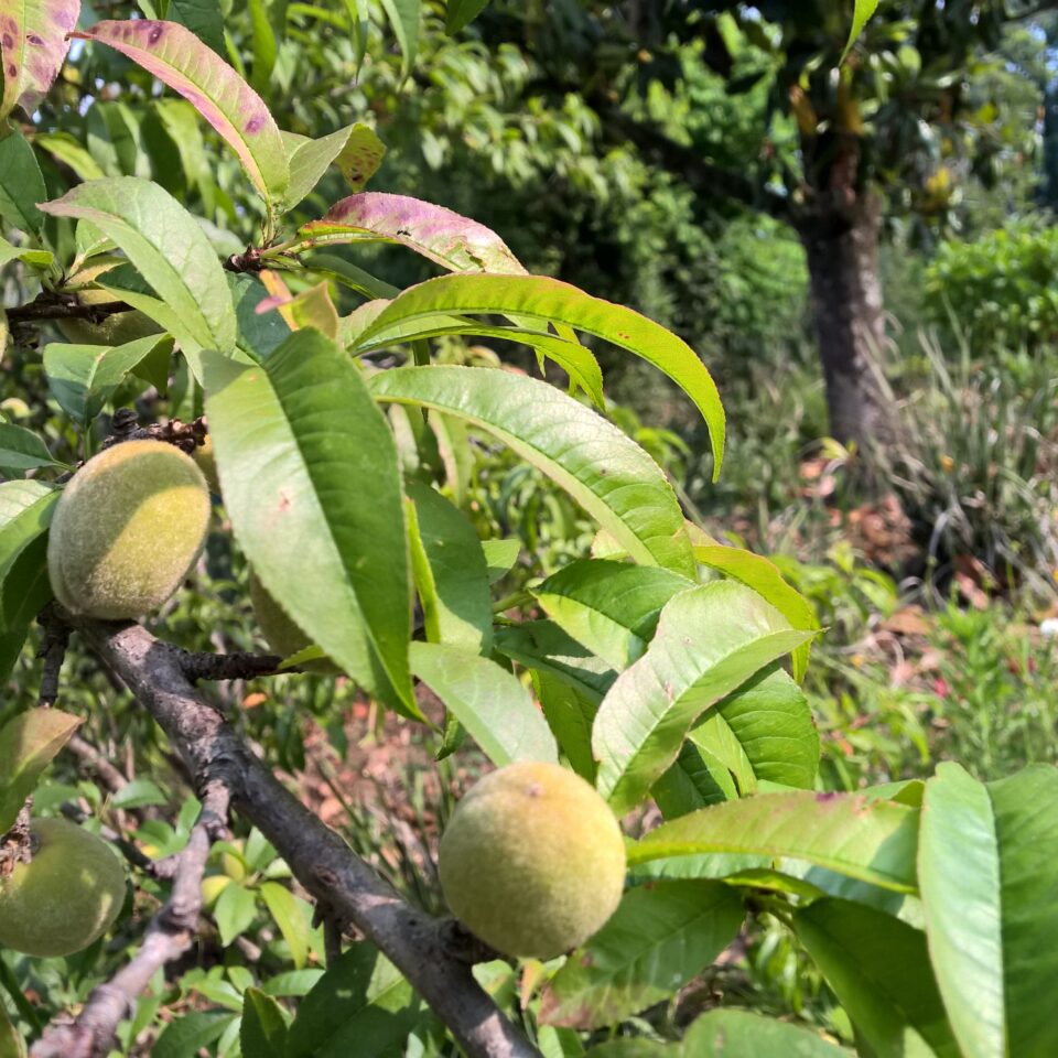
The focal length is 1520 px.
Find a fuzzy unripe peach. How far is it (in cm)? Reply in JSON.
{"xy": [533, 861], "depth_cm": 31.1}
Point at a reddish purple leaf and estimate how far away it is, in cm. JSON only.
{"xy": [416, 233], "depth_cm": 39.9}
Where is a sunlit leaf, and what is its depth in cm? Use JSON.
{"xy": [316, 500], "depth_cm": 31.9}
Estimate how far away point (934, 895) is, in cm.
30.3
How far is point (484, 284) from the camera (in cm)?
37.0
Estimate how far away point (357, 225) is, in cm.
39.8
